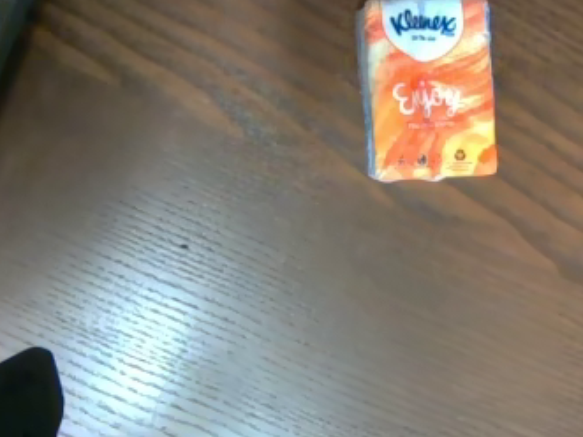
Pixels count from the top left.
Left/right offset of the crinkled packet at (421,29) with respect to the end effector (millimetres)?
right 34 millimetres
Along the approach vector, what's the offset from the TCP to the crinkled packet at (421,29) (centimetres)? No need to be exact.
16 centimetres
